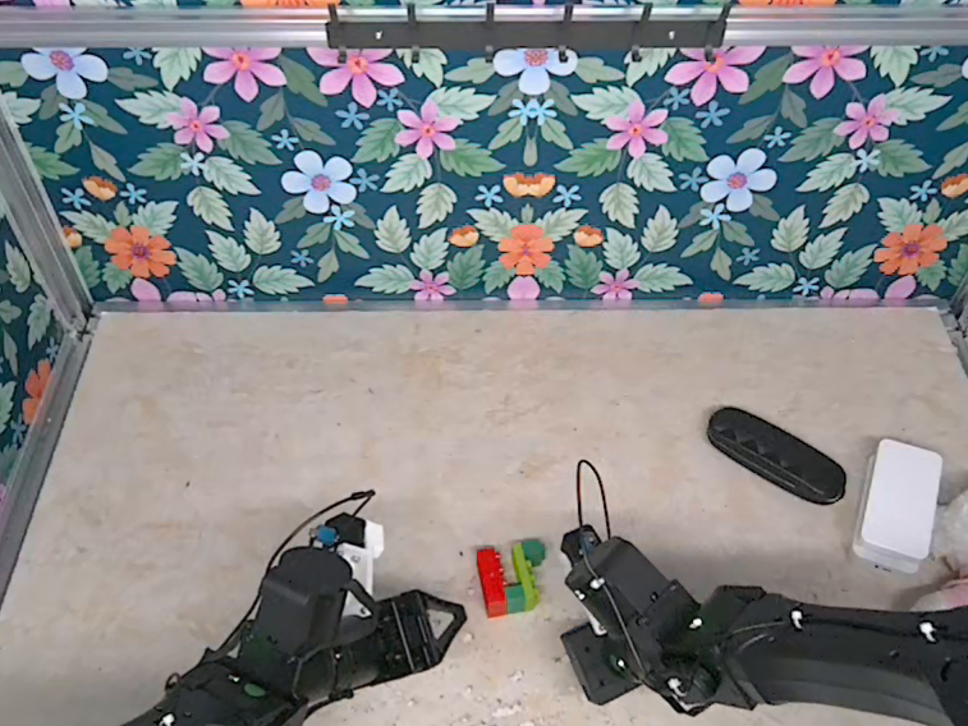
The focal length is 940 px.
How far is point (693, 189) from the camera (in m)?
1.12
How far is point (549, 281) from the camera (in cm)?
123.9
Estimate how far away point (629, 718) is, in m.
0.89
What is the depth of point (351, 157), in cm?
109.3
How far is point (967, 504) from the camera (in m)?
0.95
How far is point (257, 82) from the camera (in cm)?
101.2
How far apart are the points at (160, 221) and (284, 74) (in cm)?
26.9
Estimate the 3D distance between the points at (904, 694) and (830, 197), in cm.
75.6
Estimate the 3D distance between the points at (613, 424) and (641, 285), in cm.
23.3
